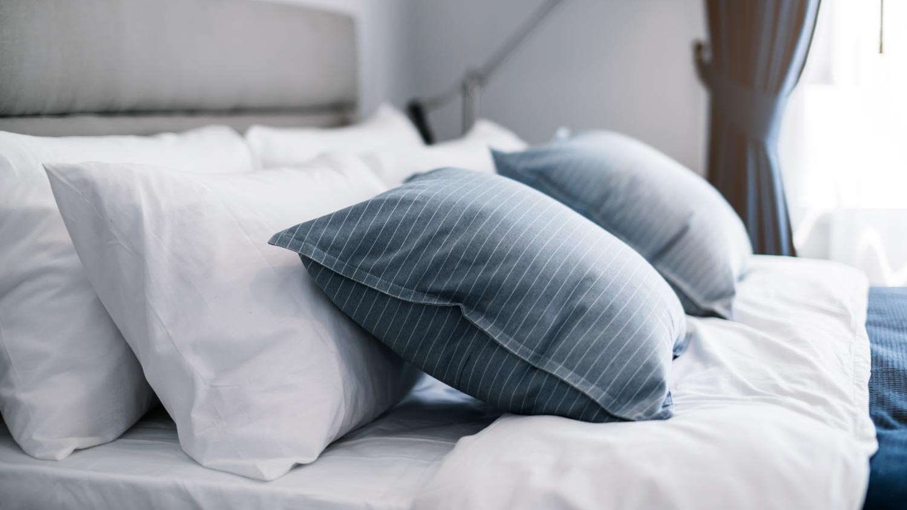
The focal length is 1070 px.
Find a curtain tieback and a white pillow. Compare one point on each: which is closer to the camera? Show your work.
Curtain tieback: pixel (741, 101), depth ≈ 260.0 cm
White pillow: pixel (230, 307), depth ≈ 125.5 cm
Depths: 125.5 < 260.0
Closer to the camera: white pillow
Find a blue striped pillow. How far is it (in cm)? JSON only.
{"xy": [502, 295], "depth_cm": 121.9}
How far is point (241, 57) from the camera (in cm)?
196.9
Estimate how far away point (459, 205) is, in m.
1.26
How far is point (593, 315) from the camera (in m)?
1.22
